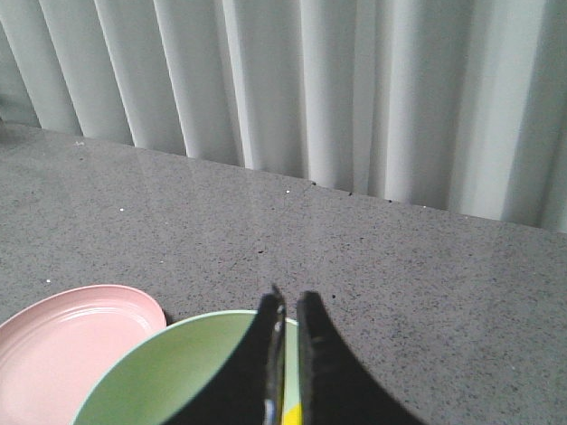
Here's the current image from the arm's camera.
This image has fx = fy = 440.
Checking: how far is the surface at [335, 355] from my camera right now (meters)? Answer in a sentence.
The depth of the surface at [335, 355] is 0.082 m.
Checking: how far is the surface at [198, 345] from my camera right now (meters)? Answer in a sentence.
The depth of the surface at [198, 345] is 0.368 m.
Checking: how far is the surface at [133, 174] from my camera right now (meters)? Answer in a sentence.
The depth of the surface at [133, 174] is 0.821 m.
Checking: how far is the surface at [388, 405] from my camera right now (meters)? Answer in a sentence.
The depth of the surface at [388, 405] is 0.067 m.
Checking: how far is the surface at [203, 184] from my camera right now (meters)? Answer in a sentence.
The depth of the surface at [203, 184] is 0.766 m.
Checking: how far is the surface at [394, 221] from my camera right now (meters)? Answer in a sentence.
The depth of the surface at [394, 221] is 0.624 m.
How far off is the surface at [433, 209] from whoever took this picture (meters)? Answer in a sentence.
The depth of the surface at [433, 209] is 0.639 m.
